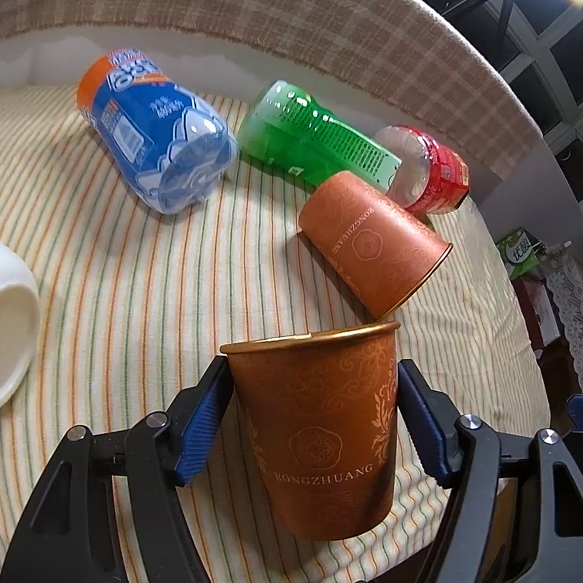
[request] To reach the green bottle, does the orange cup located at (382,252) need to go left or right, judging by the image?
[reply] left
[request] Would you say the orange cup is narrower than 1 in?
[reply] no
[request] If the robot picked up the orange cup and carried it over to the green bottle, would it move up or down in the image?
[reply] up
